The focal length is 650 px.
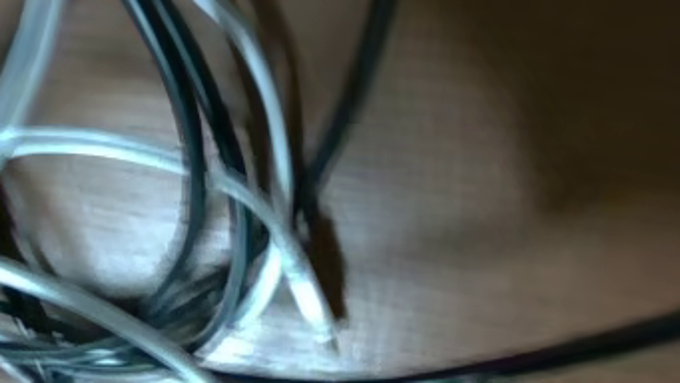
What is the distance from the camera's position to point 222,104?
13.2 centimetres

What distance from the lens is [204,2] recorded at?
0.431 feet

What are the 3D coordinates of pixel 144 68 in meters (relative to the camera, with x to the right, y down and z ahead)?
(-0.042, -0.027, 0.136)

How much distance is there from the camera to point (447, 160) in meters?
0.138

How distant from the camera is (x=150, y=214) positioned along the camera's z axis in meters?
0.145

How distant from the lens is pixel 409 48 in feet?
0.434

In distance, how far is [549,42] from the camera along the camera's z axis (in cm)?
13.0

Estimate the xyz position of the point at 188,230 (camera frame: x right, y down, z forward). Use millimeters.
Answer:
(-34, 9, 140)

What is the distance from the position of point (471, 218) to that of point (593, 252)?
0.024 meters

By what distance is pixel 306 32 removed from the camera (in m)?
0.132

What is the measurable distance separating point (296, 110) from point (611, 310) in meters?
0.077

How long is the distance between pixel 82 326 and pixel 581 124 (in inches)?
4.68

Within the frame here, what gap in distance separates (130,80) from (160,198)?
0.027m

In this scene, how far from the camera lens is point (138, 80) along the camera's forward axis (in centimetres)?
13.7

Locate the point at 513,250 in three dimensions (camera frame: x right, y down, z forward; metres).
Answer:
(0.035, 0.012, 0.142)

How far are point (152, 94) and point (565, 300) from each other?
0.097 meters

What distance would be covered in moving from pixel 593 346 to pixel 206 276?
8.4 cm

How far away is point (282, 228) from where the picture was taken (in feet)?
0.454
